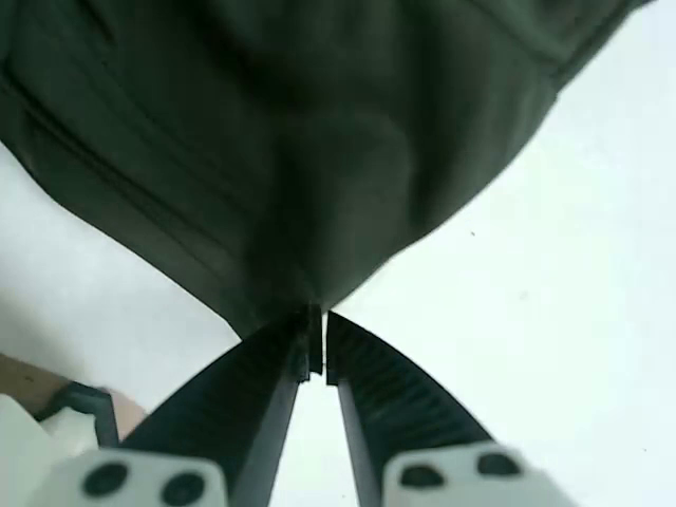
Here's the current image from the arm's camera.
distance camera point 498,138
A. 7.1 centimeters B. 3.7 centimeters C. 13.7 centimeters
C
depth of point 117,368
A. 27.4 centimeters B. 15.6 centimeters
B
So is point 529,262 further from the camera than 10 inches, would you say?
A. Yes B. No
B
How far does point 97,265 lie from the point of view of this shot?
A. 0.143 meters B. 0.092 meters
A
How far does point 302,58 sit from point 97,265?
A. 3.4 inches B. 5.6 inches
A
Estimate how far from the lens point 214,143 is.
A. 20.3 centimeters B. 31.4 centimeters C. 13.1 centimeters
C
